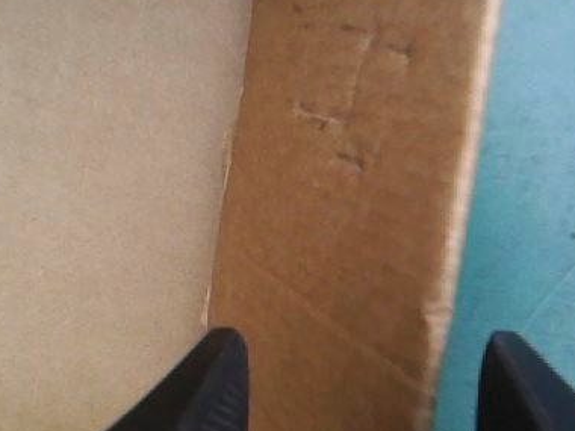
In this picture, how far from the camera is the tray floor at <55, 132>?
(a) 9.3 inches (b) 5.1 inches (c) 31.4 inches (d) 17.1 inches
(a)

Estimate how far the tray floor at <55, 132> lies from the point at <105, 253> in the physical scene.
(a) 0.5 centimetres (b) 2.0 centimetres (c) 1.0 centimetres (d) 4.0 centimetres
(d)

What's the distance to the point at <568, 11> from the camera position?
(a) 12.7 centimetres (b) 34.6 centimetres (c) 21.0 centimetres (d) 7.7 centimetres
(c)

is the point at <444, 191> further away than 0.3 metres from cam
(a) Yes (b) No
(b)

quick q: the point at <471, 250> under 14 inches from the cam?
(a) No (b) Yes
(b)

